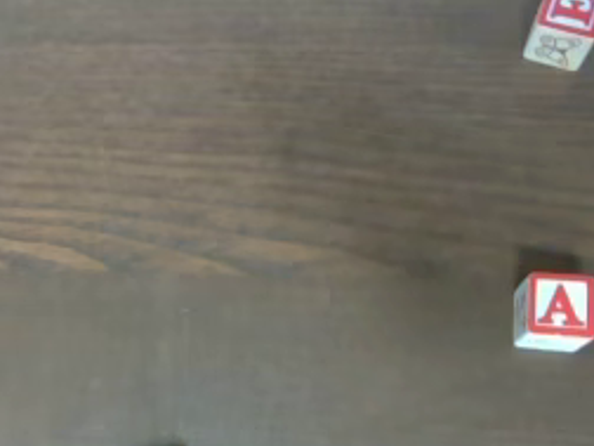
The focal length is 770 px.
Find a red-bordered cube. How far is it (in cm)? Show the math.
Location: (559, 293)
Endpoints: (556, 274), (556, 350)
Apparent size = 350 - 274 = 76 px
Physical size: about 3.5 cm
Depth = focal length * physical size / apparent size = 770 * 3.5 / 76 = 35.5 cm
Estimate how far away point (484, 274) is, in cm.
39.1
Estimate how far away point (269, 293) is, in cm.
40.8
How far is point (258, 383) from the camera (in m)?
0.398
